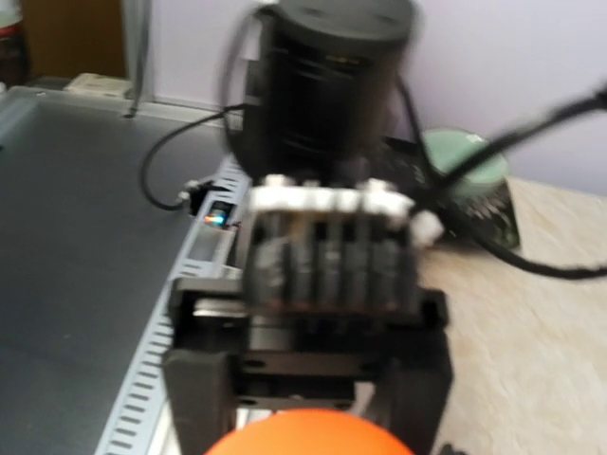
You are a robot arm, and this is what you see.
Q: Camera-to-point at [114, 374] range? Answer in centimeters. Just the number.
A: 39
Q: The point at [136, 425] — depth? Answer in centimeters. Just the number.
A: 36
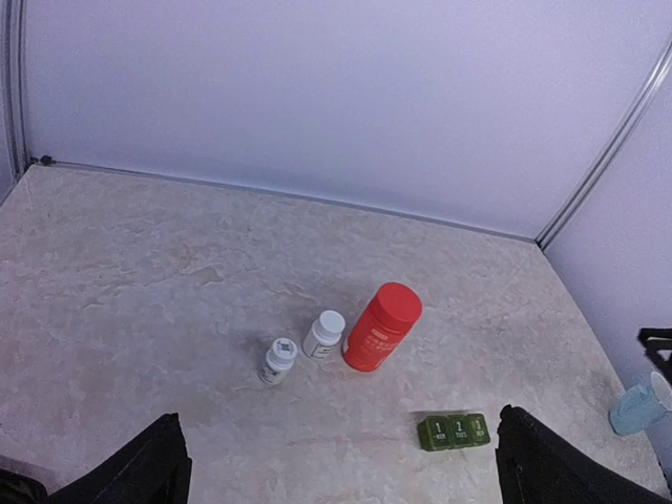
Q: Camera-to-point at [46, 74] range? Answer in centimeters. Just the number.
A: 39
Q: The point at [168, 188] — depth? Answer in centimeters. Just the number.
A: 53
